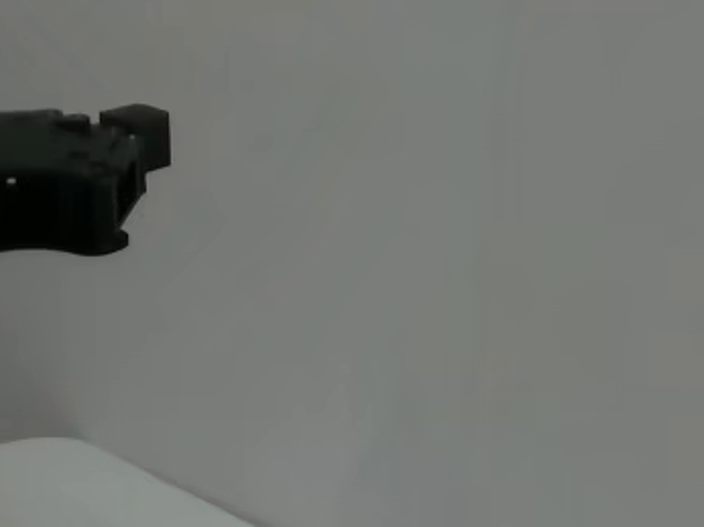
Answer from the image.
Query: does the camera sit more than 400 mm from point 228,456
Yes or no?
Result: Yes
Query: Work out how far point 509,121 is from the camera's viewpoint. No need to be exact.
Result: Roughly 54 cm from the viewpoint.
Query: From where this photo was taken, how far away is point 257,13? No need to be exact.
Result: Roughly 63 cm from the viewpoint.
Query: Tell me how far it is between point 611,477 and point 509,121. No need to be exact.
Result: Roughly 16 cm.
